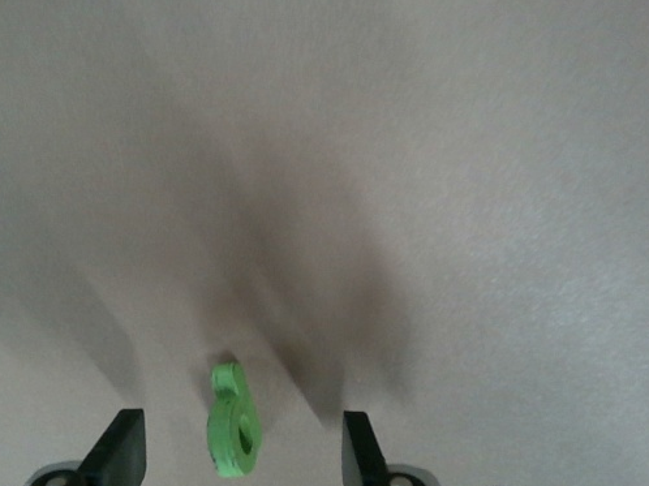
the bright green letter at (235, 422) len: 1.4 in
